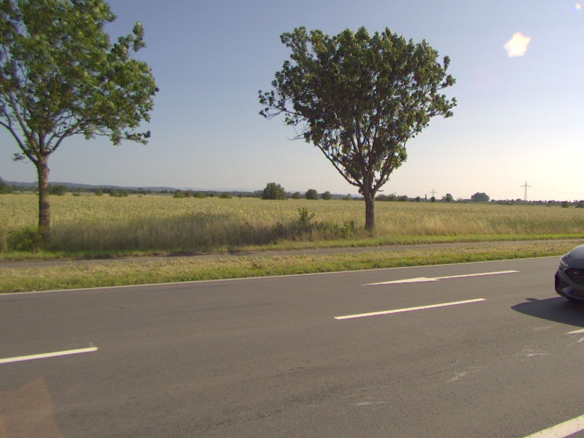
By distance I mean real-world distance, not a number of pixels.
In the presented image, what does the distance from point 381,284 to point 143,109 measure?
11911 millimetres

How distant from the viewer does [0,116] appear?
1392cm

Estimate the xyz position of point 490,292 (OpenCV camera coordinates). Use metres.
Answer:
(3.47, 1.24, 7.67)

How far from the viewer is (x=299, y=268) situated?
415 inches

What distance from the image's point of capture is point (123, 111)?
1660cm

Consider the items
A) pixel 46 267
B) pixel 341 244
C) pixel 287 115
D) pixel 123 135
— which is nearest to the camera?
pixel 46 267

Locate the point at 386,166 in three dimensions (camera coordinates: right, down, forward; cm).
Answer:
(489, -259, 2253)

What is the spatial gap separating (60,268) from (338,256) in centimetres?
716

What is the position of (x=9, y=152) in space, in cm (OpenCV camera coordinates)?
(-965, -219, 1569)

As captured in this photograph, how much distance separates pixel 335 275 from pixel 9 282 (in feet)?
20.5

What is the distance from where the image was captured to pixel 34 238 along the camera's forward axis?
15522 mm

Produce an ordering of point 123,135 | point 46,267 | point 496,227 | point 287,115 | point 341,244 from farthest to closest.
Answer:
point 496,227, point 287,115, point 341,244, point 123,135, point 46,267

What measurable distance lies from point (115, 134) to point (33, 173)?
12.7 ft

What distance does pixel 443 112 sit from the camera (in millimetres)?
22723

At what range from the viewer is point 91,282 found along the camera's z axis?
893 cm

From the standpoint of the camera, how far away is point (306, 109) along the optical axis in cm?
2255

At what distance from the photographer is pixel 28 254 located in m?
14.3

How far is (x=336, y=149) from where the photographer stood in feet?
74.3

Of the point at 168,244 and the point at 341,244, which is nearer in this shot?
the point at 168,244

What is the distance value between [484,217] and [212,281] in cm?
2463

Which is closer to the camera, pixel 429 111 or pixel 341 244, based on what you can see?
pixel 341 244

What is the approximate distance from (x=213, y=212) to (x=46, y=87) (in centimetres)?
974
